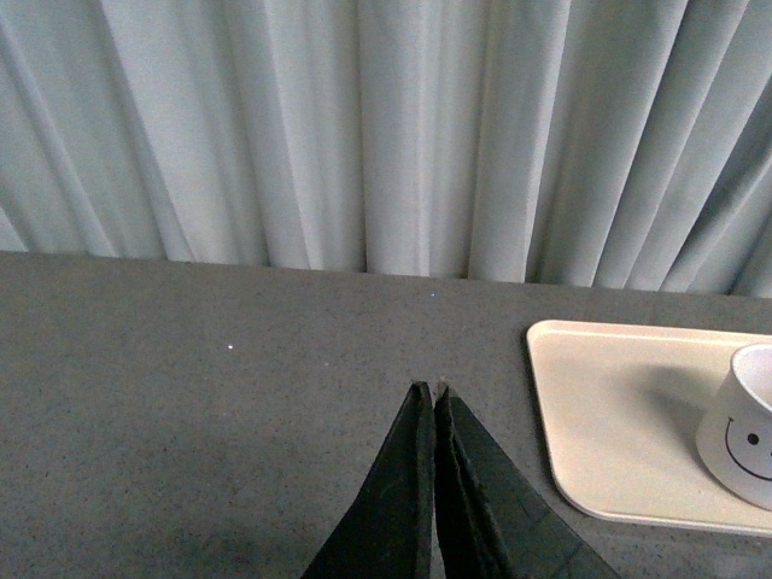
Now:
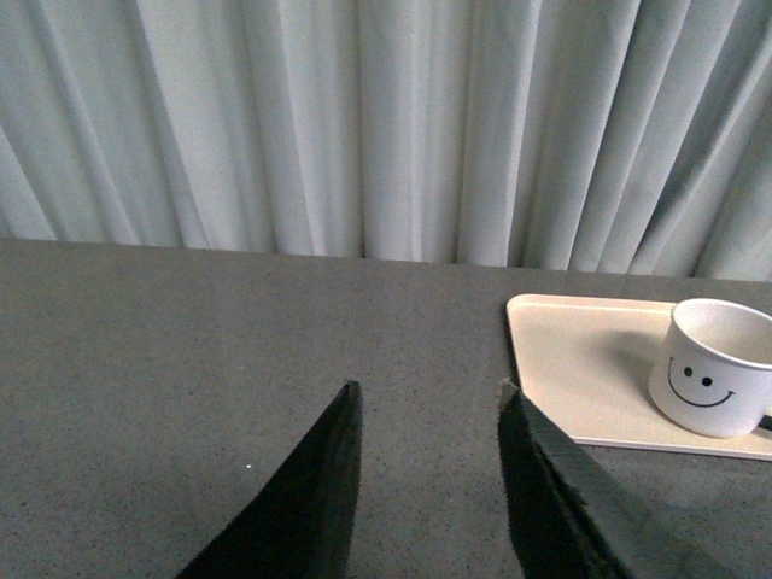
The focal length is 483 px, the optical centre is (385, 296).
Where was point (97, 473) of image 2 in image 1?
[43, 565]
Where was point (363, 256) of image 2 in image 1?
[365, 270]
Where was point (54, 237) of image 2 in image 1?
[25, 247]
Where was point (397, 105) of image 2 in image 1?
[402, 104]
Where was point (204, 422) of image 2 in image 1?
[177, 491]
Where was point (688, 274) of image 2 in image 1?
[725, 291]
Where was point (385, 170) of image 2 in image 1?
[388, 178]
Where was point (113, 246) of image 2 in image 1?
[89, 259]
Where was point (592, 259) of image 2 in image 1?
[621, 275]
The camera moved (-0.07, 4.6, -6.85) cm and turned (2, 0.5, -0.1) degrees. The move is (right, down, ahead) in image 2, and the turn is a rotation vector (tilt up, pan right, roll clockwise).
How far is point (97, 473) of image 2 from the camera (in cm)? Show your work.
In image 1: (43, 565)
Lens distortion: small
Corrected for the turn = (43, 565) rotated by (-2, -0.5, 0.1) degrees = (29, 589)
Disparity in y = 589 - 473 = 116 px
Pixels from centre = 589 - 296 = 293 px
Depth = (focal length * move down - pixels from centre * move ahead) / disparity = (483 * 4.6 - 293 * (-6.85)) / 116 = (2221.8 - (-2007.05)) / 116 = 4228.85 / 116 = 36.5 cm
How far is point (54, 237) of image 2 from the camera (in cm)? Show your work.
In image 1: (25, 247)
Lens distortion: small
Corrected for the turn = (25, 247) rotated by (-2, -0.5, 0.1) degrees = (20, 263)
Disparity in x = 20 - 54 = -34 px
Pixels from centre = 20 - 385 = -365 px
Depth = (focal length * move right - pixels from centre * move ahead) / disparity = (483 * (-0.07) - (-365) * (-6.85)) / (-34) = (-33.81 - 2500.25) / (-34) = -2534.06 / (-34) = 74.5 cm
